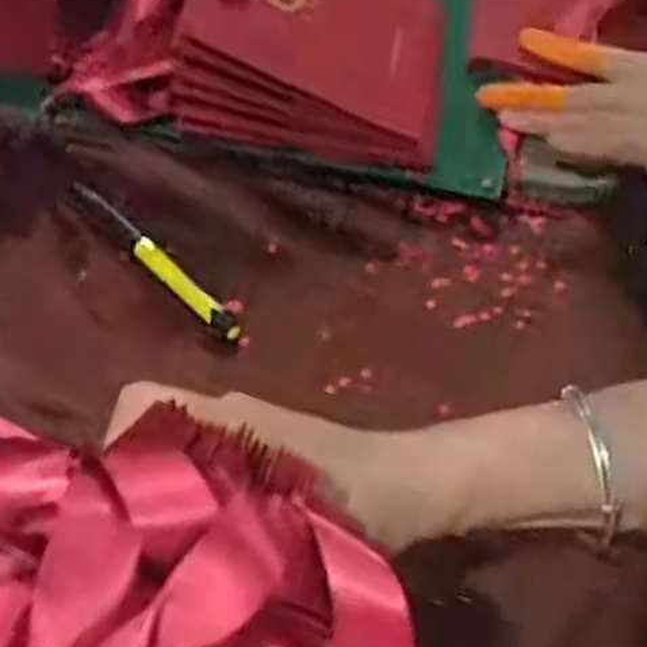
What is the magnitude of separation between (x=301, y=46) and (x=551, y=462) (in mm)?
290

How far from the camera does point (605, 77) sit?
549mm

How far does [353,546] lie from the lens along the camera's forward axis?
0.252m

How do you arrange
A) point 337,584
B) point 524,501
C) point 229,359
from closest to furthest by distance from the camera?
1. point 337,584
2. point 524,501
3. point 229,359

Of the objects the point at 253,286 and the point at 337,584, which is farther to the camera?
the point at 253,286

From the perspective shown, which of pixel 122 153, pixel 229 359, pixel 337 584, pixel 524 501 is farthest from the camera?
pixel 122 153

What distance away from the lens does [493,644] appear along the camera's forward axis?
37.4 centimetres

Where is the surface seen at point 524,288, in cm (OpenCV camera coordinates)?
(10.4, -1.8, 49.7)

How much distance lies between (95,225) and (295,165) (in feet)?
0.363

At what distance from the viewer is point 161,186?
518 millimetres

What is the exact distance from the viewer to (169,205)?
516 mm

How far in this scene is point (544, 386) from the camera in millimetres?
465

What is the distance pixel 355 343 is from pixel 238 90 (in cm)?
15.0

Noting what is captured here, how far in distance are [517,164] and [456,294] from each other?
9.7 cm

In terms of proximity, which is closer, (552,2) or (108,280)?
(108,280)

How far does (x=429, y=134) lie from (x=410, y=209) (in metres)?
0.042

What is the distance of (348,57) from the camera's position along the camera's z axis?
1.742ft

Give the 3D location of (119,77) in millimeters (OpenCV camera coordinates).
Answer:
(-109, -132, 523)

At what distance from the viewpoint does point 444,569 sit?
38.8 centimetres

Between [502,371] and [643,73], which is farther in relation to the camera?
[643,73]

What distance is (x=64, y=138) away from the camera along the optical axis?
52.6 cm

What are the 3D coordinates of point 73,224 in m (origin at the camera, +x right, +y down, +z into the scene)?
(-0.130, -0.052, 0.505)

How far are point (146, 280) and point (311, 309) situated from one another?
0.086 metres
